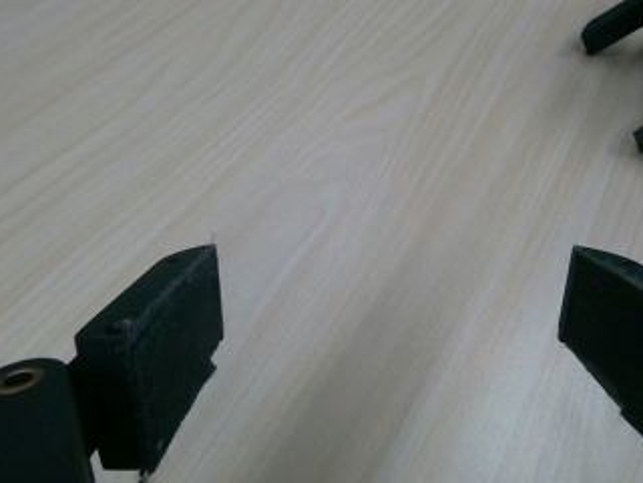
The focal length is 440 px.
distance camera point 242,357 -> 7.5 inches
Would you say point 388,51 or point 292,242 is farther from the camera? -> Point 388,51
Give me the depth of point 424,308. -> 8.0 inches
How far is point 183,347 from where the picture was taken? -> 3.1 inches
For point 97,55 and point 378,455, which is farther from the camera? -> Point 97,55
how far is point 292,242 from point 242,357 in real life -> 2.4 inches
